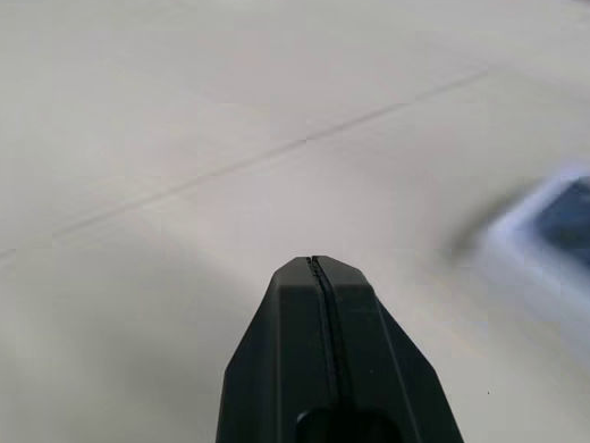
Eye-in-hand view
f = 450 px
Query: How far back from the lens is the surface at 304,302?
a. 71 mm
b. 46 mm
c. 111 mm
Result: a.
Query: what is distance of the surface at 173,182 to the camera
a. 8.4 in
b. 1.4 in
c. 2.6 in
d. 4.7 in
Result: a.
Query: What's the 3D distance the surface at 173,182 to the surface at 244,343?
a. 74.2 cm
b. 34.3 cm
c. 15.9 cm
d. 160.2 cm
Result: c.
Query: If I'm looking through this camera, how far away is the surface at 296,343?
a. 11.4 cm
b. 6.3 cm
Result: b.
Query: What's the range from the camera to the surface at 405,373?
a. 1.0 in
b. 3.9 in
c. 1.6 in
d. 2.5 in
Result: d.
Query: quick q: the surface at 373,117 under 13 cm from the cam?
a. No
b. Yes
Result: a.
